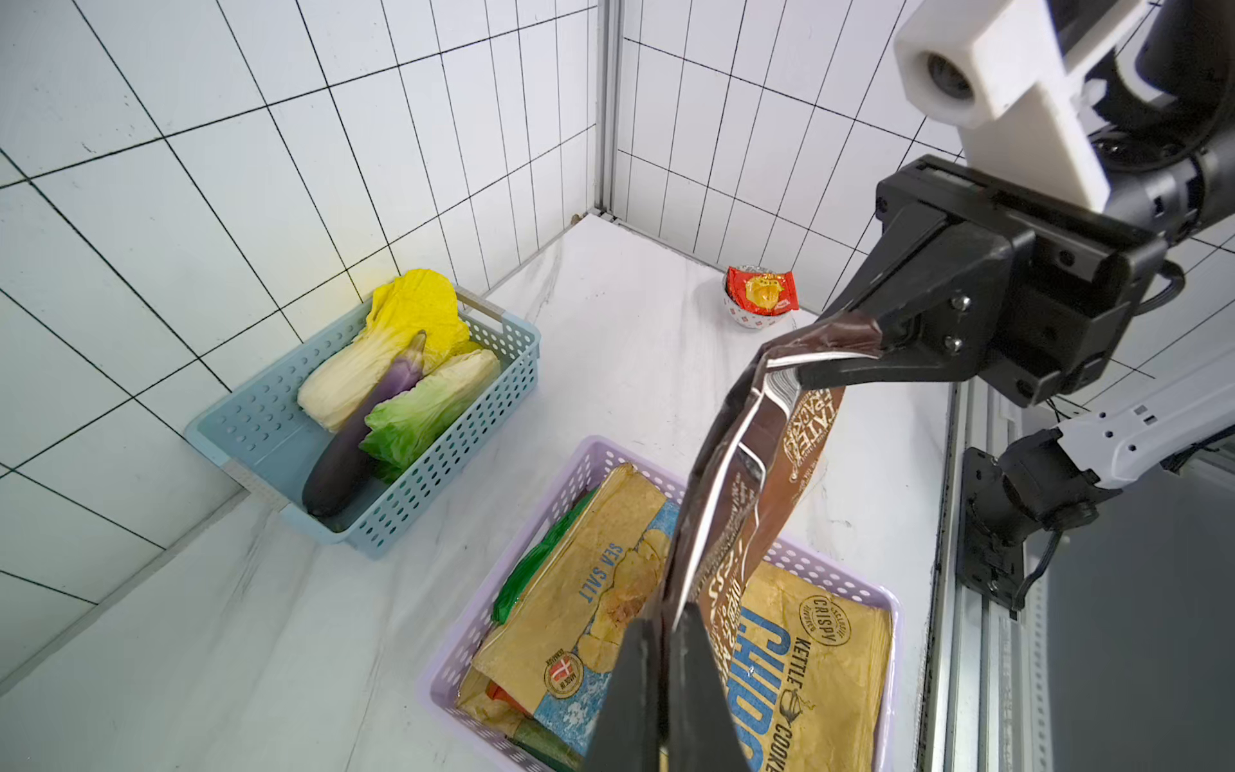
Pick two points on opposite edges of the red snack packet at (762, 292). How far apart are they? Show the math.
Actual size ≈ 11.1 cm
Endpoints: (726, 289), (797, 295)
Size in pixels = √((797 - 726)² + (295 - 289)²) = 71 px
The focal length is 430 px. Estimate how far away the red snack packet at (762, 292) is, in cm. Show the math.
Depth = focal length × actual size / size in pixels = 430 × 11.1 / 71 = 67.2 cm
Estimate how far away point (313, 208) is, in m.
0.43
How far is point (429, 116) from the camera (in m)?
0.49
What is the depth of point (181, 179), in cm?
33.6
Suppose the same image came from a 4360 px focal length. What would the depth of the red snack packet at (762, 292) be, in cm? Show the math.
Depth = focal length × actual size / size in pixels = 4360 × 11.1 / 71 = 681.6 cm
